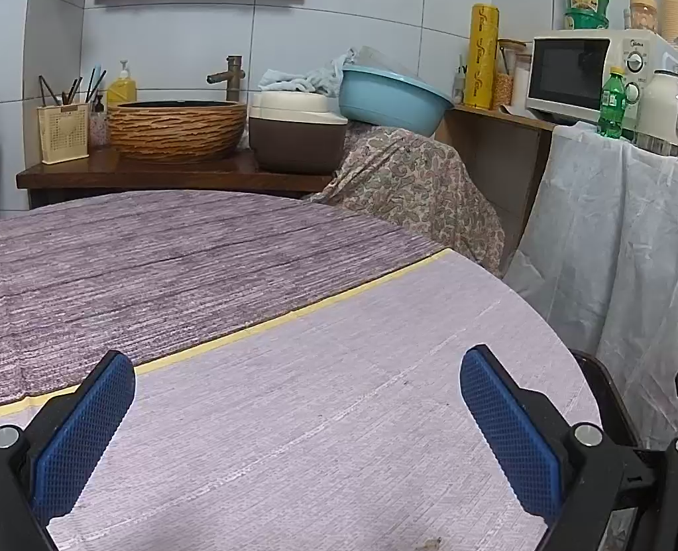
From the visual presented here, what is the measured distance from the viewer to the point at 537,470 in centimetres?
7.0

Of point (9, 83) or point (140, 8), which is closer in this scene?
point (9, 83)

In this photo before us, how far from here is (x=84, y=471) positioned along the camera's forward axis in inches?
2.79

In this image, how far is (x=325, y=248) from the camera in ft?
1.747

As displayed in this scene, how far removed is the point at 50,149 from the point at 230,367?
94.1 centimetres

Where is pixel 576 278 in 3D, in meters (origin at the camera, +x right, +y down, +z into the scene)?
(0.493, 0.016, 0.746)

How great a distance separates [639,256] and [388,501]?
2.142 ft

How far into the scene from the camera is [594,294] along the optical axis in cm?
70.5

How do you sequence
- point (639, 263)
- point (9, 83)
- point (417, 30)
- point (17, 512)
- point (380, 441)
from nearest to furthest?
point (17, 512) < point (380, 441) < point (639, 263) < point (9, 83) < point (417, 30)

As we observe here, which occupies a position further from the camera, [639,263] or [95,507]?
[639,263]

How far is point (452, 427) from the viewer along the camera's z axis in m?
0.272

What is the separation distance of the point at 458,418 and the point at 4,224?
62.3cm

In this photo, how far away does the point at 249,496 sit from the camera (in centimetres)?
20.2

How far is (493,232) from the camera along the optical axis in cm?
113.8

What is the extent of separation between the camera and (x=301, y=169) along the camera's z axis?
90.9 centimetres

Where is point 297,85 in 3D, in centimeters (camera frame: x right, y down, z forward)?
(-9.2, -44.6, 88.6)

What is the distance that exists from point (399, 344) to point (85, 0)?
139.3cm

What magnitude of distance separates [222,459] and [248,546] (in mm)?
63

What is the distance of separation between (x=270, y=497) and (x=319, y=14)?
134.9 centimetres

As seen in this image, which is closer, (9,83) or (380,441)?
(380,441)

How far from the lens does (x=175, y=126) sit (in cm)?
83.0

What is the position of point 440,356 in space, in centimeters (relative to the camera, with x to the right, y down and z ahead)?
(9.0, 7.2, 35.0)

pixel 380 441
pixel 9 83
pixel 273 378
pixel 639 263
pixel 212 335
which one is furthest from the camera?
pixel 9 83
